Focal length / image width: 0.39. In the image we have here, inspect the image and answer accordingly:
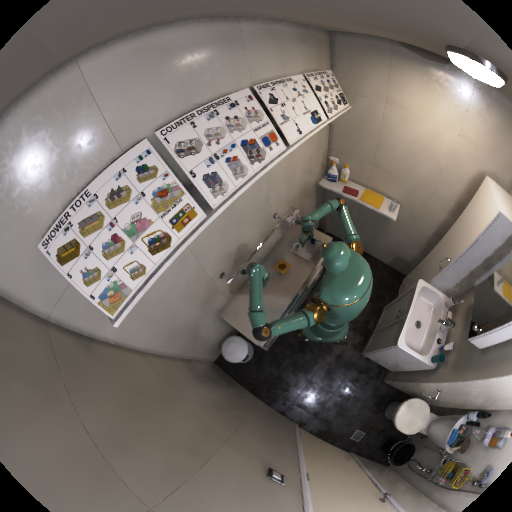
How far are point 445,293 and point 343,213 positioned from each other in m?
1.182

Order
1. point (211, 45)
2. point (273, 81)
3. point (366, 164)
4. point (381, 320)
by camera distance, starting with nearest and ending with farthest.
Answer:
point (211, 45), point (273, 81), point (366, 164), point (381, 320)

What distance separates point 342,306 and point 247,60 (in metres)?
1.208

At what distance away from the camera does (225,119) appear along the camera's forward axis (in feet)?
1.803

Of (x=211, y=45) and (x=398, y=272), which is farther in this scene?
(x=398, y=272)

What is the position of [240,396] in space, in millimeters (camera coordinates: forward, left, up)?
(1378, 131, -1189)

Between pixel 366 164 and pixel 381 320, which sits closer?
pixel 366 164

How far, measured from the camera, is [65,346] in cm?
38.9

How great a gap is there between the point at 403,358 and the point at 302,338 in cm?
100.9

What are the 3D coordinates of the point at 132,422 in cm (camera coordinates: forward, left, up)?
(36.6, 37.9, -51.1)

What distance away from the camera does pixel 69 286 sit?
44.2 centimetres

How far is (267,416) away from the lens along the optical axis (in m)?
1.254

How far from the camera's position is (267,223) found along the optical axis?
1367 millimetres

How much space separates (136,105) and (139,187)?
0.255 m

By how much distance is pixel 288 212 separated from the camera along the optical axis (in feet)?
5.002

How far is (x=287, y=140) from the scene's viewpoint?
0.724m

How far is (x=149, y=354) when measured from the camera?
931 millimetres

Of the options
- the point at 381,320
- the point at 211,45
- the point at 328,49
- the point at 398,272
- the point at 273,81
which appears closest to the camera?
the point at 211,45

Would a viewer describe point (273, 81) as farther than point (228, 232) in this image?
No

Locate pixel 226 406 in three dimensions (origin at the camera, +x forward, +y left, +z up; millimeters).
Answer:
(1005, 189, -967)

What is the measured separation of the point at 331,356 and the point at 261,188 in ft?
5.701

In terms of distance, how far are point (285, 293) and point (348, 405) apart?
142.7cm

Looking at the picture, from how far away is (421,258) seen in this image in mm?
1677
